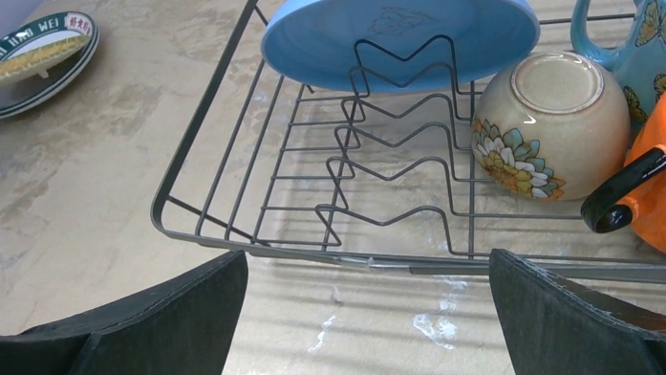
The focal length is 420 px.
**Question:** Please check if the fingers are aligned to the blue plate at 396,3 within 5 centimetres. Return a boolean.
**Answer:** True

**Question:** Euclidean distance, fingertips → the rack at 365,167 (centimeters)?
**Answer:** 23.1

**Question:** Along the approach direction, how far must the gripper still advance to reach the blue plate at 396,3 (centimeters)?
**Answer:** 20.4

